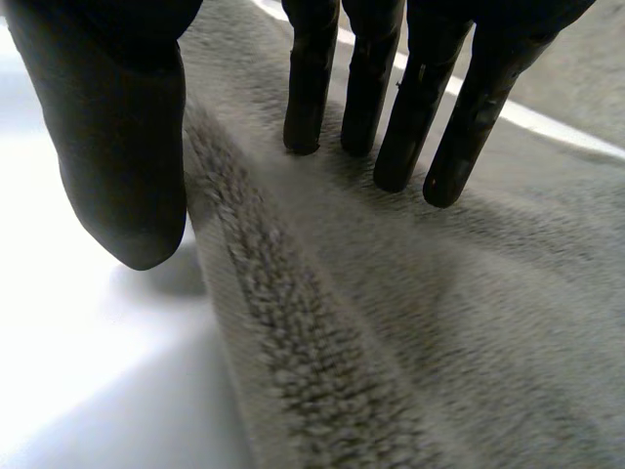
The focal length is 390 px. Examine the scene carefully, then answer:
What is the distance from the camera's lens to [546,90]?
1.934ft

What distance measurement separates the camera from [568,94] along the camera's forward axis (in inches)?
22.54

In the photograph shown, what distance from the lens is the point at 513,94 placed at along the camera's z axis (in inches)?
24.39

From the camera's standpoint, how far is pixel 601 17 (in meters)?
0.526

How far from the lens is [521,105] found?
2.025 feet

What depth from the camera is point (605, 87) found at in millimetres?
542

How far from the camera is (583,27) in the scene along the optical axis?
540mm

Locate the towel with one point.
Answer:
(439, 322)

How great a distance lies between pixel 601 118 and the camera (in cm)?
55.5
